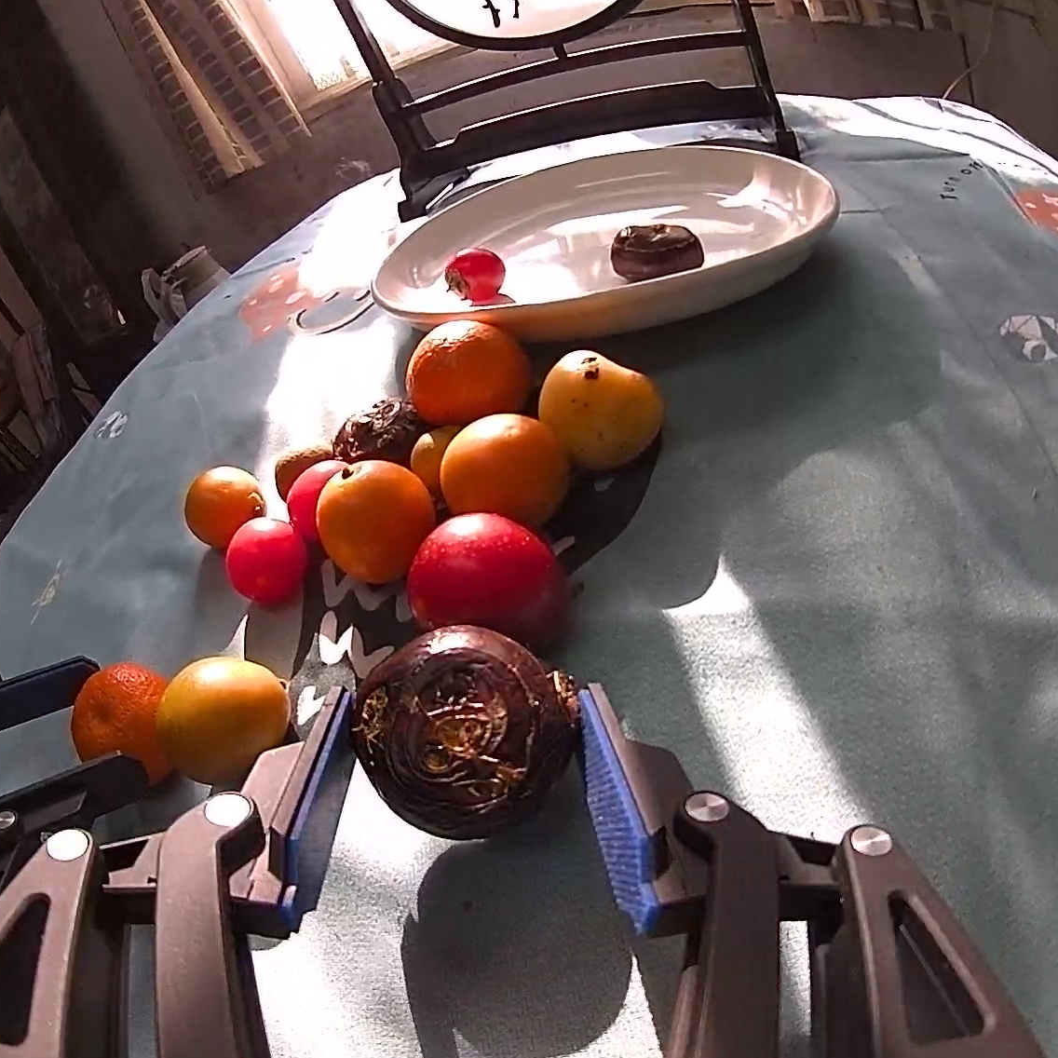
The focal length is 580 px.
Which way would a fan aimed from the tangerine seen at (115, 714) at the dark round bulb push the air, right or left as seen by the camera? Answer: Right
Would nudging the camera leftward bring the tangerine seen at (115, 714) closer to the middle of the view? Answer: Yes
